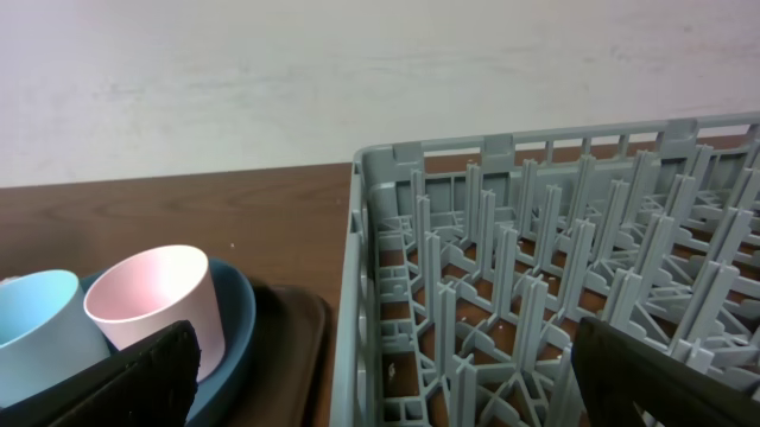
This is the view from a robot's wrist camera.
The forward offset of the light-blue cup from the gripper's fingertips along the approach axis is 104 mm.
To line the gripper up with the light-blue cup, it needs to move 196 mm to the left.
